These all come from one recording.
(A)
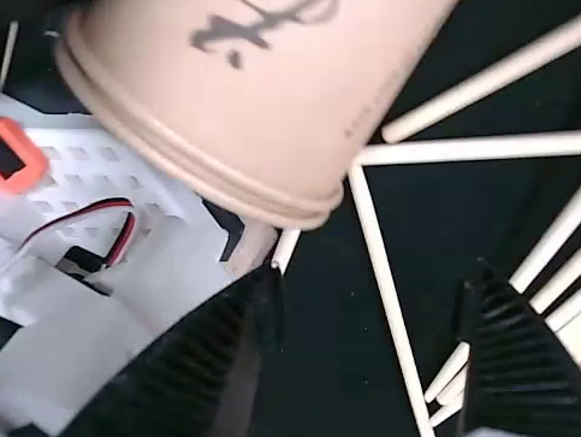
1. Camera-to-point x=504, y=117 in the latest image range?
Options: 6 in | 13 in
6 in
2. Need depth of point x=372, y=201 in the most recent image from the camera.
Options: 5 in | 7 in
7 in
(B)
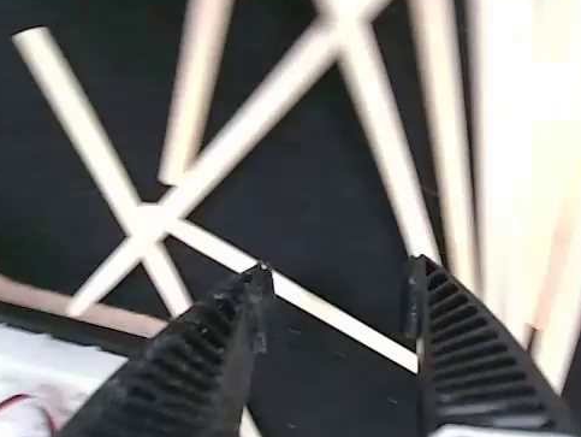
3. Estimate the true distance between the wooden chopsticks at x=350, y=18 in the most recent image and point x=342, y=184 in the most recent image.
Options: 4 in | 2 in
2 in
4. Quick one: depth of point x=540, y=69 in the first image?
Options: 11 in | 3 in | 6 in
6 in
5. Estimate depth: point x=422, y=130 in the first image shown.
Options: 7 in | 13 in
7 in
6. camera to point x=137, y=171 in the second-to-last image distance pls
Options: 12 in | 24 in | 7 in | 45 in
7 in
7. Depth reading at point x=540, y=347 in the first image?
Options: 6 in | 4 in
4 in
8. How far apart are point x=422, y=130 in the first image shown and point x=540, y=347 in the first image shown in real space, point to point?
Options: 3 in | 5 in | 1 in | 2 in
3 in
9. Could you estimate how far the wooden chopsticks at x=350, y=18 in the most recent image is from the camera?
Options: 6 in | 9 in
6 in
